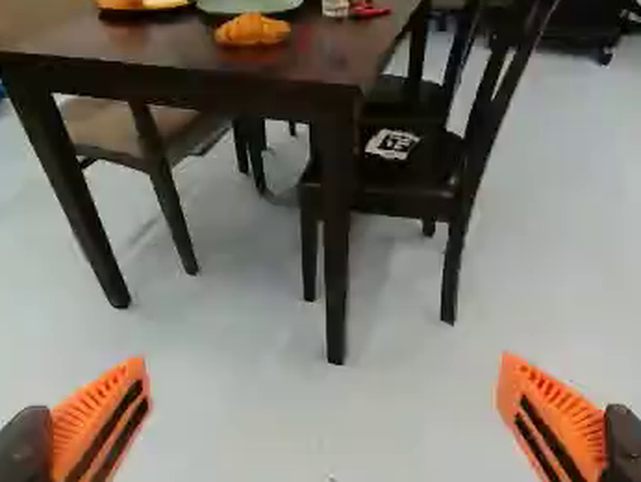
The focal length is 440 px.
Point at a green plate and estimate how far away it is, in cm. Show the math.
Position in the image: (262, 0)
Edges: (197, 5), (302, 1)
Size in pixels = sqrt((302 - 197)^2 + (5 - 1)^2) = 105 px
Actual size ≈ 25.0 cm
Depth = focal length * actual size / size in pixels = 440 * 25.0 / 105 = 104.8 cm
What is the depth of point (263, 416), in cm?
103.8
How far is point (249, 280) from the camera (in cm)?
138.9
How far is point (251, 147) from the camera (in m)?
1.811
